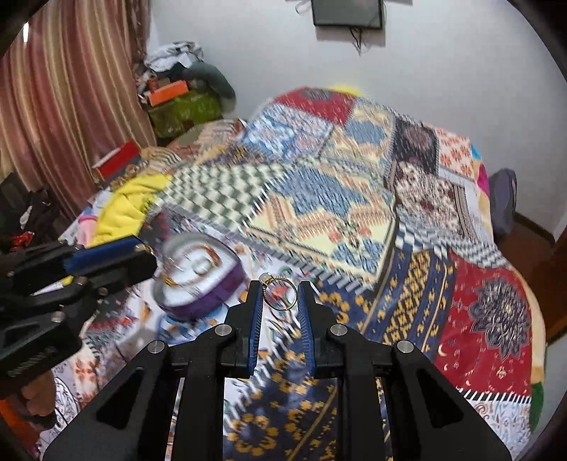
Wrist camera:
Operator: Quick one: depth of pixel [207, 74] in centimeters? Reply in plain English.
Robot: From the lens, pixel [207, 74] is about 118.5 centimetres away.
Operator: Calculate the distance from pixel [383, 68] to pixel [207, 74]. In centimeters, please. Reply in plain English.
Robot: In the real scene, pixel [383, 68] and pixel [207, 74] are separated by 115.9 centimetres, point to point.
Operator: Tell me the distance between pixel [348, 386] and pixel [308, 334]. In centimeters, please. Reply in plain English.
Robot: The straight-line distance between pixel [348, 386] and pixel [308, 334] is 3.0 centimetres.
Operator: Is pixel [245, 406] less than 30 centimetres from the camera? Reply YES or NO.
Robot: YES
